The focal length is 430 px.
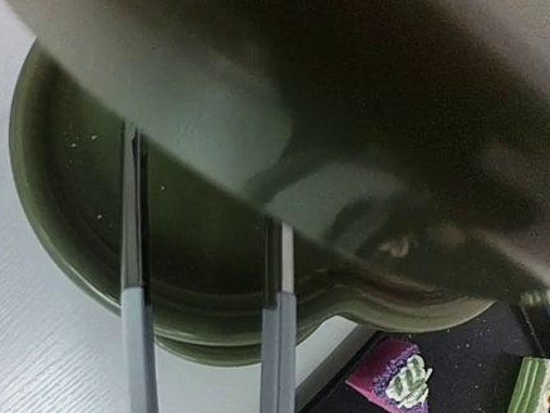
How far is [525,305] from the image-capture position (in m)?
0.374

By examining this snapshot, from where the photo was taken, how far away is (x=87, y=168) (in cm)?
12.3

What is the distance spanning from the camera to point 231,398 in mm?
260

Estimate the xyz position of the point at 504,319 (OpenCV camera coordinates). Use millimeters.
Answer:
(221, 102, 365)

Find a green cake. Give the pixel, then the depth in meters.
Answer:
(534,389), 0.340 meters

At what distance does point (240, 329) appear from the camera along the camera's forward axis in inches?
4.94

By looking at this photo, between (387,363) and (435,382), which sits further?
(435,382)

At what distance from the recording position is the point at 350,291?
13.8 centimetres

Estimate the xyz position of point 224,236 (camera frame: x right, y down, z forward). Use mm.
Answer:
(-16, 10, 137)

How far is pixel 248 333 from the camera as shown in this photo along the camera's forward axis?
126 mm

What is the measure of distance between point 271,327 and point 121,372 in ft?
0.649

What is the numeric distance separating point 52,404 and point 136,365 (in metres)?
0.202

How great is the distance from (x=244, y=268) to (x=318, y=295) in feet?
0.084

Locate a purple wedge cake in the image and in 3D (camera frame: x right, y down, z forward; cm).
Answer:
(396, 379), at (8.4, 11.4, 26.7)

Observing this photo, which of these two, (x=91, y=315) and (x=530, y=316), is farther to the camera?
(x=530, y=316)

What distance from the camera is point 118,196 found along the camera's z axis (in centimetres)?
12.8

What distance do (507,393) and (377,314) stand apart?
330 millimetres

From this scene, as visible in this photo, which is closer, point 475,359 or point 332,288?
point 332,288

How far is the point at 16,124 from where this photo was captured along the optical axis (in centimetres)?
11.3
